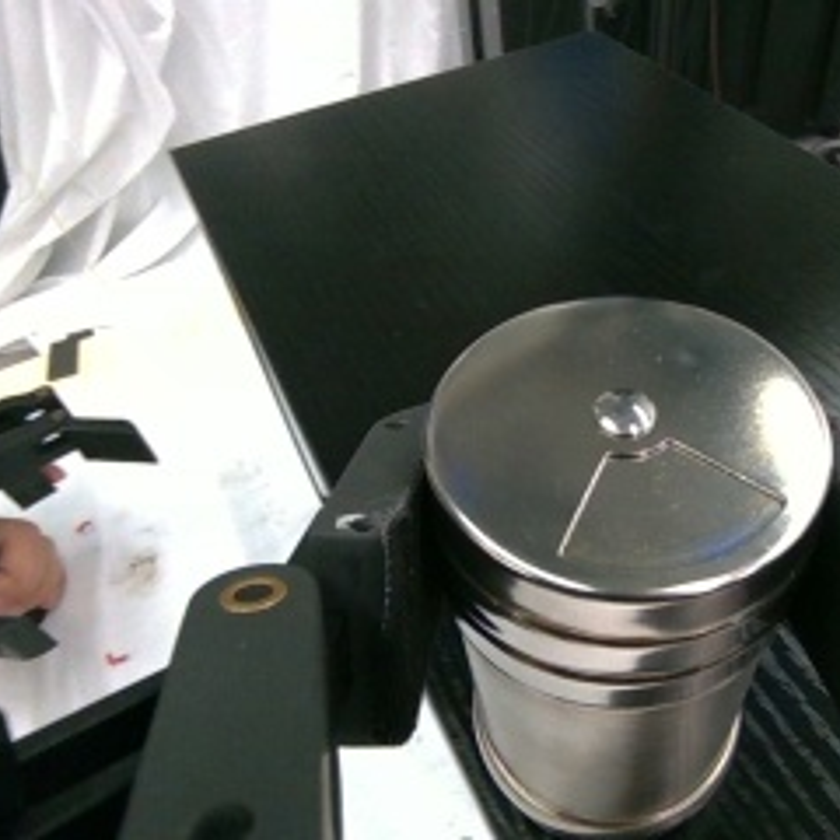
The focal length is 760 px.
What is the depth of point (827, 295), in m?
0.217
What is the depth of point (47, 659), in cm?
39.0
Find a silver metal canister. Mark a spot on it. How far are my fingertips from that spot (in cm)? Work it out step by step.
Where the fingertips would meet: at (595, 463), depth: about 11.2 cm
Silver metal canister: at (631, 428), depth: about 8.1 cm
Forward = object depth - fingertip depth = 8.1 - 11.2 = -3.1 cm
Right of the fingertips: about 0.1 cm
Down from the fingertips: about -0.5 cm
Total distance = sqrt(forward^2 + right^2 + down^2) = sqrt((-3.1)^2 + 0.1^2 + (-0.5)^2) = 3.1 cm
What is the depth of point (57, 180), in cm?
153.2
